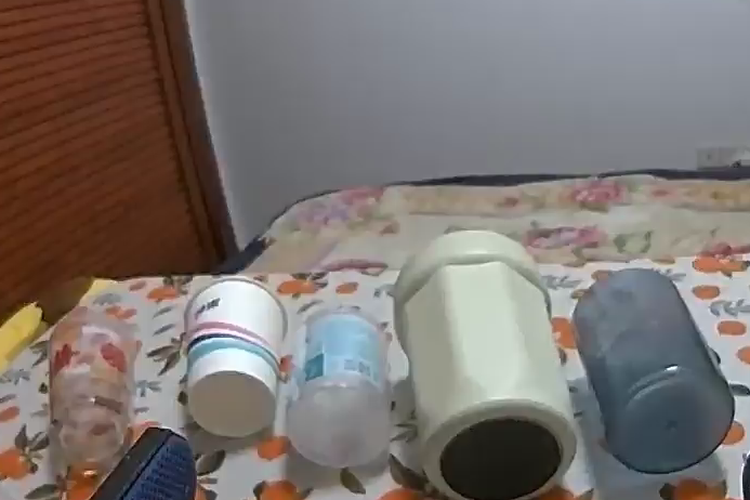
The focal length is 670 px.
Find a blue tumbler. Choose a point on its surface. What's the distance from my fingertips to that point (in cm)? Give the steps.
Where the fingertips would meet: at (474, 428), depth: about 12.9 cm
Blue tumbler: at (663, 398), depth: about 28.2 cm
Forward = object depth - fingertip depth = 28.2 - 12.9 = 15.3 cm
Right of the fingertips: about 8.5 cm
Down from the fingertips: about 3.2 cm
Straight-line distance = sqrt(forward^2 + right^2 + down^2) = sqrt(15.3^2 + 8.5^2 + 3.2^2) = 17.8 cm
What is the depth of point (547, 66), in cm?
221.7
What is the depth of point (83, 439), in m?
0.330
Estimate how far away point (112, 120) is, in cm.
116.3
